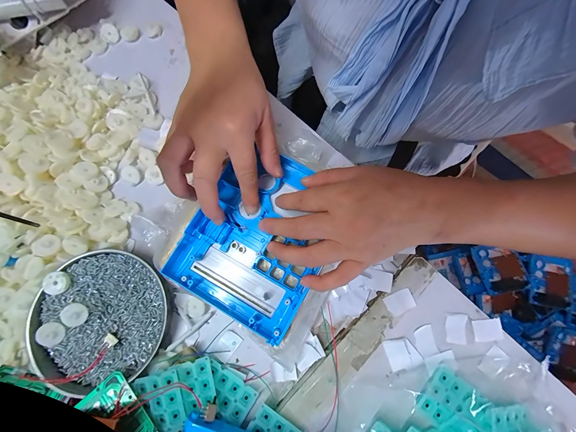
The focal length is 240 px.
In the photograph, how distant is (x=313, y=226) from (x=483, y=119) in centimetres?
15.7

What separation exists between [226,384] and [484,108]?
0.334 meters

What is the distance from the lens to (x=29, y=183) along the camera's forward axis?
259mm

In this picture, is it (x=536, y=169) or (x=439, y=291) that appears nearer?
(x=439, y=291)

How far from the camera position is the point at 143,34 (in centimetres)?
33.7

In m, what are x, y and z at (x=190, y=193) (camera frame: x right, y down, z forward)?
(-0.090, -0.021, 0.223)

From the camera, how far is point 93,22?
1.134 ft

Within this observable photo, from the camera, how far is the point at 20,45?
314mm

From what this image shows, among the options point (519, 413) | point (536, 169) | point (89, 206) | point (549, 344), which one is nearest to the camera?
point (519, 413)

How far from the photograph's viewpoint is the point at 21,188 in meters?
0.262

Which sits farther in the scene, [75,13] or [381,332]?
[75,13]

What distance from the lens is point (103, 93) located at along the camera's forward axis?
0.309m

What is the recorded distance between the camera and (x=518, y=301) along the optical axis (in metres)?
0.802

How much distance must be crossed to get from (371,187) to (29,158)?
1.156 feet

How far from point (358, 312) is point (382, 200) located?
132 millimetres

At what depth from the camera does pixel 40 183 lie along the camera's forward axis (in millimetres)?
261

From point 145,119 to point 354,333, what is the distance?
35.3 centimetres

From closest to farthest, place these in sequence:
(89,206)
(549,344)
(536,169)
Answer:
1. (89,206)
2. (536,169)
3. (549,344)

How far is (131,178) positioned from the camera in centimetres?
29.1

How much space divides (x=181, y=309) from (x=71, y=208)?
0.553 feet

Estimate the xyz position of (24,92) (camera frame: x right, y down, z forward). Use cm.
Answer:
(-32.3, -15.2, 29.8)

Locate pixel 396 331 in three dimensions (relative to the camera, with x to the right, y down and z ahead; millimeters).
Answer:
(111, 118, 248)

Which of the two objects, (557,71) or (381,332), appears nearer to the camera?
(557,71)
